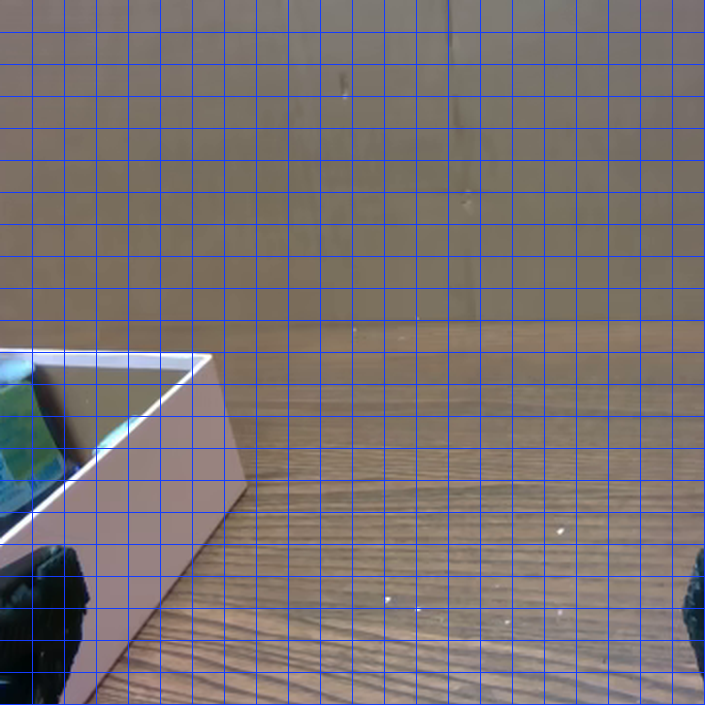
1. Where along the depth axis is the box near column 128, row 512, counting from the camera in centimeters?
About 32.5 cm.
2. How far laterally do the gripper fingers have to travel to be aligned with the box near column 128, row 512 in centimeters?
12.8 cm to the left.
